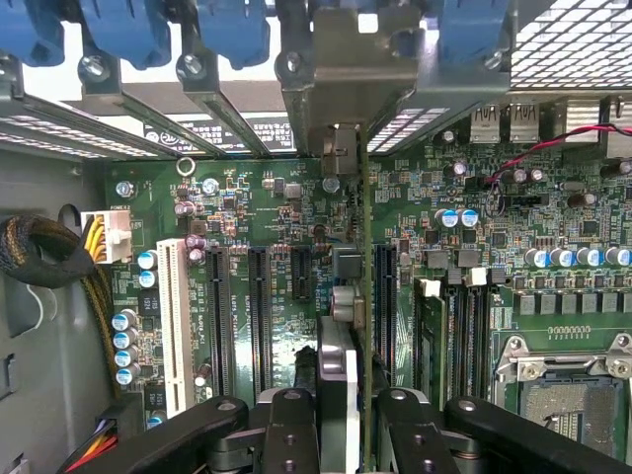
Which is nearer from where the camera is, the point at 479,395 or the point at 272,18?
the point at 272,18

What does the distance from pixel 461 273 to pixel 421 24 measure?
0.138 meters

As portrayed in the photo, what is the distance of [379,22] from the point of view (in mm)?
73

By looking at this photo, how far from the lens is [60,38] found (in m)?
0.073

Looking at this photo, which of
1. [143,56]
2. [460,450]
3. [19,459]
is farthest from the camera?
[19,459]

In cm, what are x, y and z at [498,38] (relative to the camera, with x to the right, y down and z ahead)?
(3.3, -3.6, 6.9)

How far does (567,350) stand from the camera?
19.8 centimetres

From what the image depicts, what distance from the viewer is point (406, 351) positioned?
196 mm

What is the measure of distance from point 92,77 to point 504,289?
0.191m

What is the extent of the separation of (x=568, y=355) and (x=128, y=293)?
0.732ft

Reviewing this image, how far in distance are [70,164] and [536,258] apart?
22.1 cm

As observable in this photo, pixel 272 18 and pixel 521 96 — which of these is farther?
pixel 521 96

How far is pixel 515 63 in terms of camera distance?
0.121m

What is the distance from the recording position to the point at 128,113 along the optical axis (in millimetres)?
99

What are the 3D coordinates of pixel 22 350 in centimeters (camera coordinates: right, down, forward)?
(-10.9, 4.1, 14.3)

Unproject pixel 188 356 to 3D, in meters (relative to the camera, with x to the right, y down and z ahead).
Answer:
(-0.062, 0.056, 0.189)

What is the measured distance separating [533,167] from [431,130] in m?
0.092

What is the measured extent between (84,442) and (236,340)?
7.7 cm

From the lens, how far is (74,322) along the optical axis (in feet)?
0.570

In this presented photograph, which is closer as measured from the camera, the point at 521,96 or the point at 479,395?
the point at 521,96

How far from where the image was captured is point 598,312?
0.192 meters

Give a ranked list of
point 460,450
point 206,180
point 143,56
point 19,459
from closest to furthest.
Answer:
point 143,56, point 460,450, point 19,459, point 206,180

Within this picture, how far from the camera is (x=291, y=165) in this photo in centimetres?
18.8
